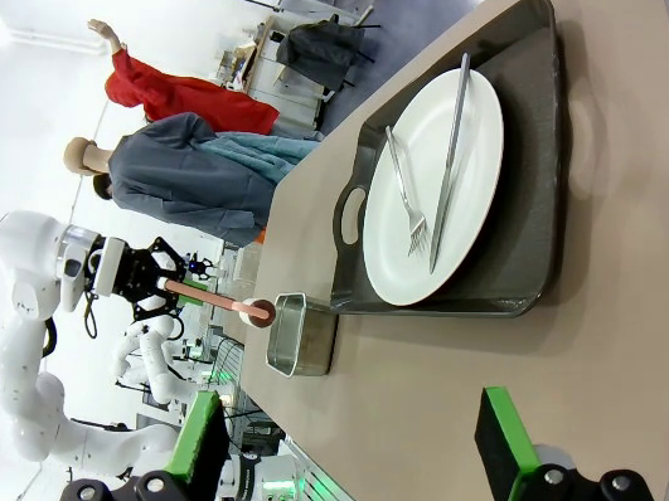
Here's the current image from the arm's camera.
> Can you tell how far the spot at pixel (284, 97) is from the camera?
~4318 millimetres
> Please tell me the depth of the plate at pixel (463, 207) as seen from the camera.
~403 millimetres
> Could you work out the distance between the spot at pixel (342, 462) and the plate at pixel (463, 207)?
~357 millimetres
> Can you tell me whether the spot at pixel (378, 96) or the spot at pixel (54, 14) is closer to the camera?
the spot at pixel (378, 96)
> The spot at pixel (358, 173) or the spot at pixel (342, 462), which one's closer?
the spot at pixel (342, 462)
